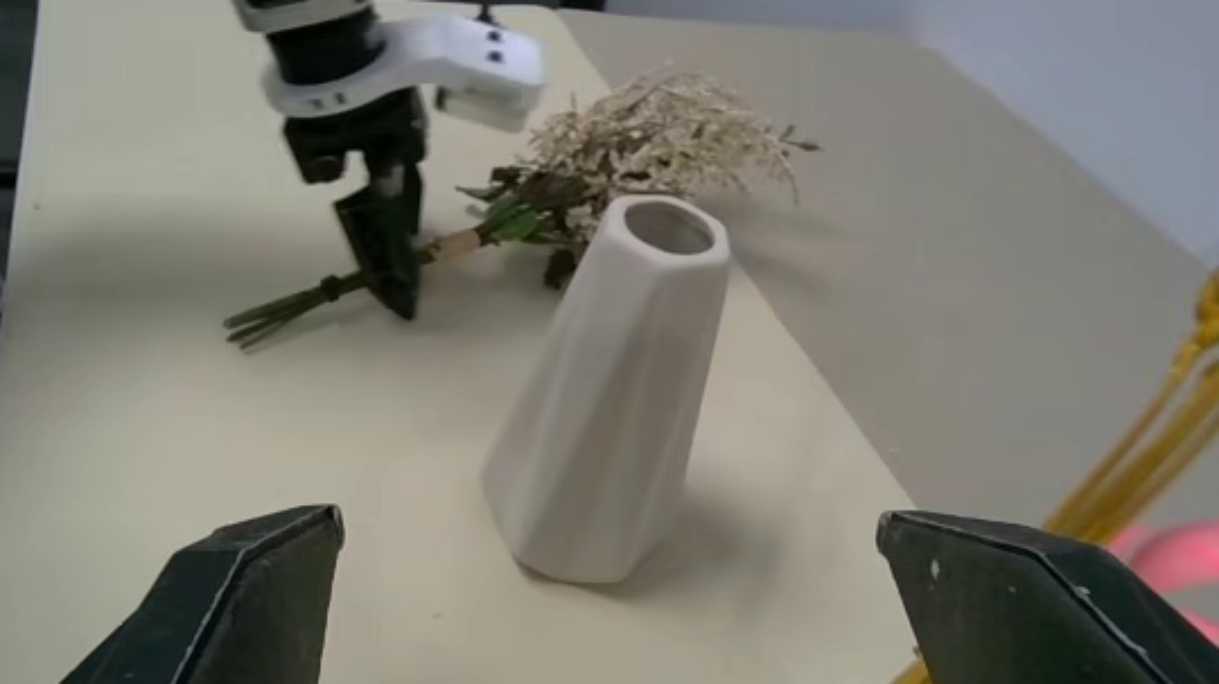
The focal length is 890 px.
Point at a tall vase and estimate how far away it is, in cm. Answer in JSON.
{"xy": [592, 445], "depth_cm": 30.2}
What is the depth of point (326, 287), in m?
0.417
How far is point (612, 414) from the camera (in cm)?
29.4
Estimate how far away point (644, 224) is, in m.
0.288
